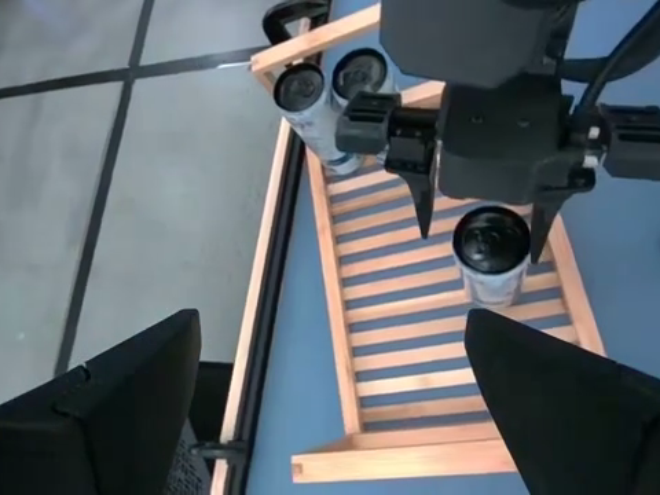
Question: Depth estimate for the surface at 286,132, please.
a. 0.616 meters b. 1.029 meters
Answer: a

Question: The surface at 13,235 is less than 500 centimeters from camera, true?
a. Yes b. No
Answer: a

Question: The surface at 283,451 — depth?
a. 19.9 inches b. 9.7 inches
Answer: a

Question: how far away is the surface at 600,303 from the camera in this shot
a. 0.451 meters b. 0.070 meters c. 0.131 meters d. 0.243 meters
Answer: a

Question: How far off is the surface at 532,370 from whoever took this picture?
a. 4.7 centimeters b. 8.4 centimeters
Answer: b

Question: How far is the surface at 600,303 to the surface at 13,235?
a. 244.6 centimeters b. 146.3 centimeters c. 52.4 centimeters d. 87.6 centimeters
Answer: a

